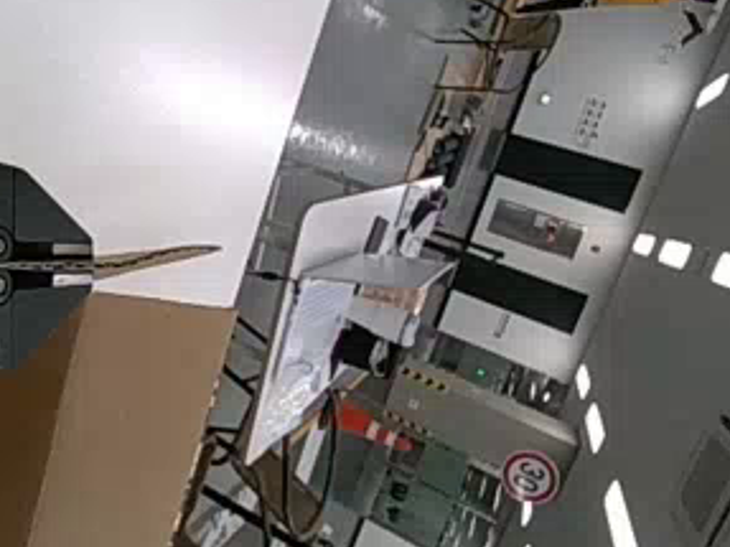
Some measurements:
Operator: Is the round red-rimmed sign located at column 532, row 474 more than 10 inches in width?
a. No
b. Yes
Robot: b
